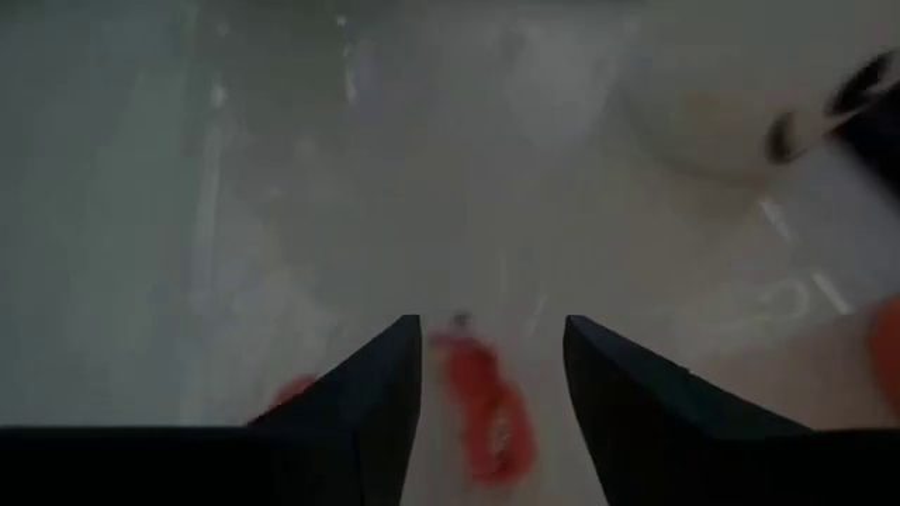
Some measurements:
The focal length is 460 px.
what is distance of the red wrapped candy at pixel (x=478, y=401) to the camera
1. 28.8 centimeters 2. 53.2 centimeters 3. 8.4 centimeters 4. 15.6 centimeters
4
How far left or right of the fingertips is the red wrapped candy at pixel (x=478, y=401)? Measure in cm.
0.2 centimeters to the left
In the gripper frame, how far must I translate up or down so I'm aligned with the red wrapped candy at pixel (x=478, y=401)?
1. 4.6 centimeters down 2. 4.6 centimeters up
1
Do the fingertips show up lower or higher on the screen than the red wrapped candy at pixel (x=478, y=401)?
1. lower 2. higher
2
